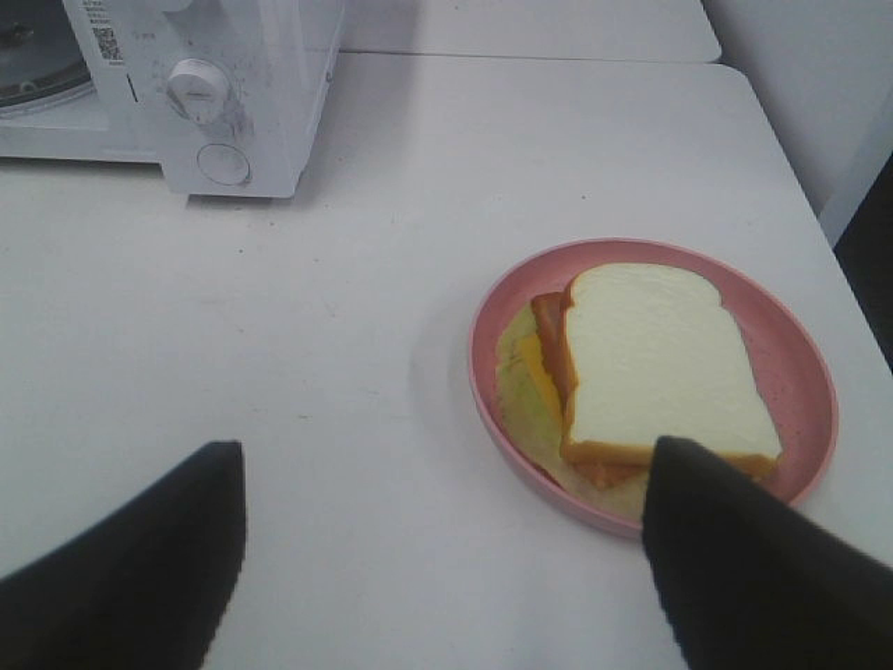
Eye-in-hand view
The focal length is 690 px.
Prompt: Can you estimate how wide the round button at (225,166) actually is? Use centimeters. Round it.
Response: Best guess: 4 cm.

Prompt: What's the length of the vector from the round button at (225,166) to the pink plate at (791,376)? Use centimeters. Round it.
Response: Straight line: 40 cm.

Prompt: Need depth of the pink plate at (791,376) from the camera. Use centimeters. Round it.
Response: It's about 42 cm away.

